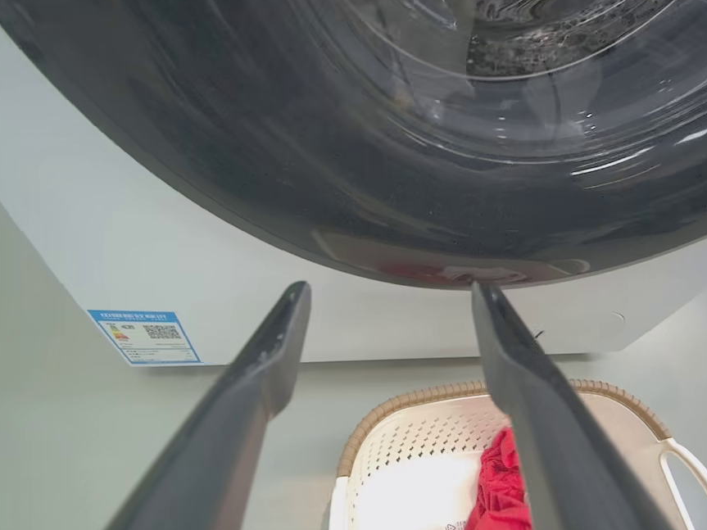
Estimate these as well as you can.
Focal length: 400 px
Tell me how far into the scene the point at column 657, row 271 sits, measured from the camera. Roughly is fine.
Answer:
Around 35cm
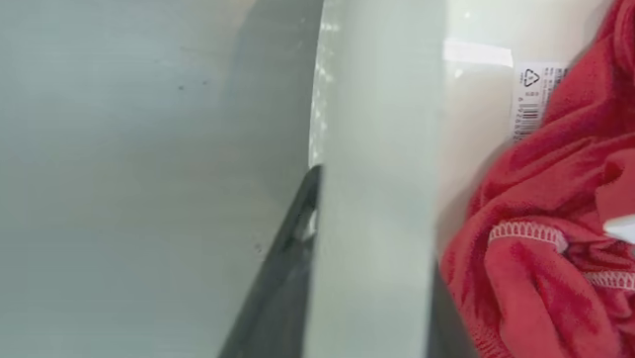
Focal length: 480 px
Tell me how far into the scene the point at column 491, row 51 sits, measured from the camera. Roughly is fine.
Answer:
Around 21cm
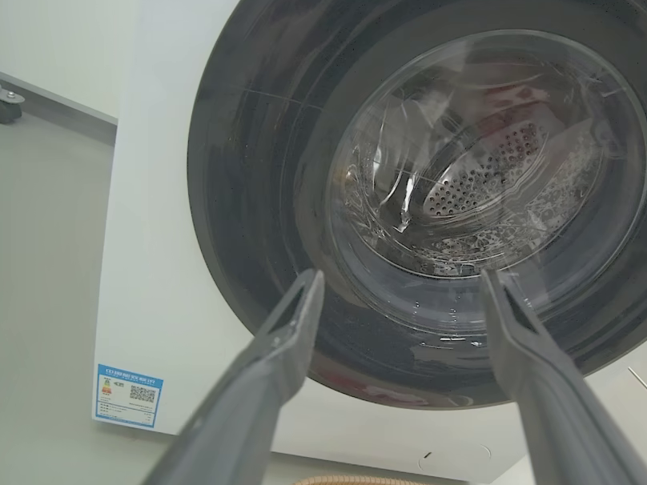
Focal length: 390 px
Tell me how far into the scene the point at column 419, row 312 sits, measured from the camera. Roughly is fine.
Answer:
Around 42cm
